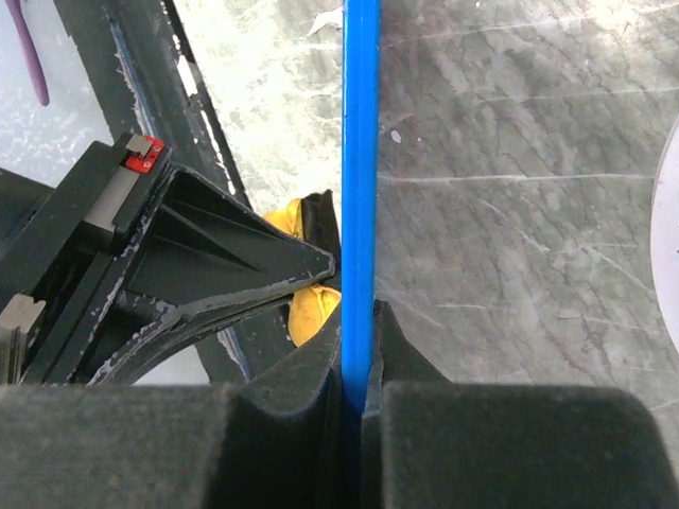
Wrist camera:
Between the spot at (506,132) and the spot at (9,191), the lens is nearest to the spot at (9,191).
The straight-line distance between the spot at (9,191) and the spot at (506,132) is 21cm.
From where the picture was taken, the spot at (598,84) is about 21cm away.
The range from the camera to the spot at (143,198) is 16cm.
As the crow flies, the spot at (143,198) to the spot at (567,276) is 20cm.
